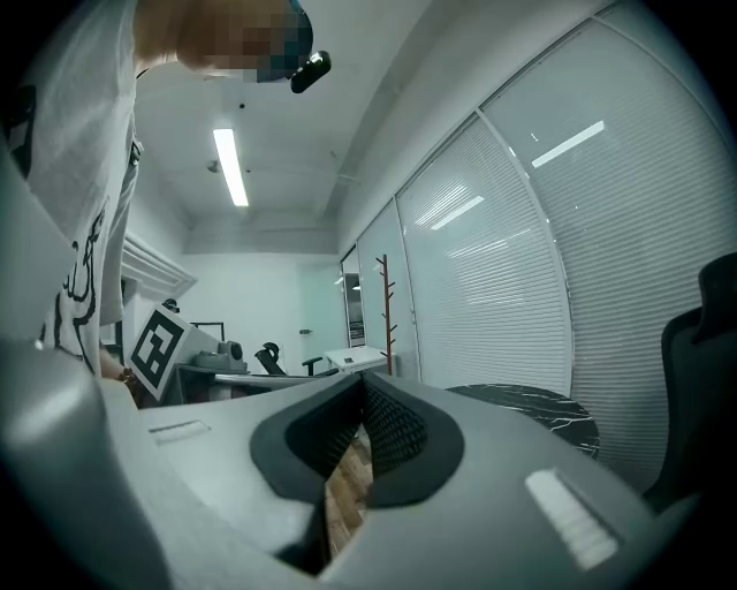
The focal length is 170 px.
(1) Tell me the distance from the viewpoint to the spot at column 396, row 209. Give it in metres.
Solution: 1.685 m
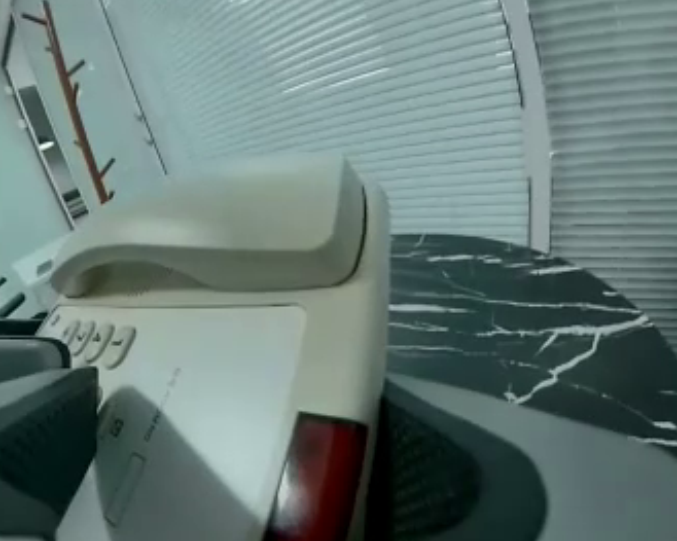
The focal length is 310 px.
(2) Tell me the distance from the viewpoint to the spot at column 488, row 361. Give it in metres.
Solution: 0.380 m
